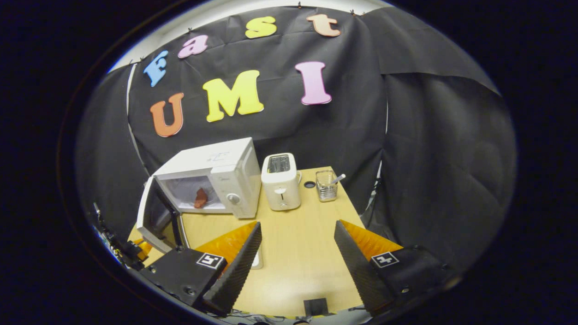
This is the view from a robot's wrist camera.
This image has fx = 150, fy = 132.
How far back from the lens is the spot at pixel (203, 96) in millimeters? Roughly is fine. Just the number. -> 695
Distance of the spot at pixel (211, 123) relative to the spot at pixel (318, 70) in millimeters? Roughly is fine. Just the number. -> 715
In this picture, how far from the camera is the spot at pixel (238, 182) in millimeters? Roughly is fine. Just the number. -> 418
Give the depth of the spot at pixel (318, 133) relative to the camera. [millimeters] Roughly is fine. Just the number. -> 842
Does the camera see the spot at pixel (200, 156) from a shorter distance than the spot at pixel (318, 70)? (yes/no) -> Yes.
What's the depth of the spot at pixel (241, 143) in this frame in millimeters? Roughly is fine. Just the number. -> 596
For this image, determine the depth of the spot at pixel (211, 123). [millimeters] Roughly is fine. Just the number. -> 769
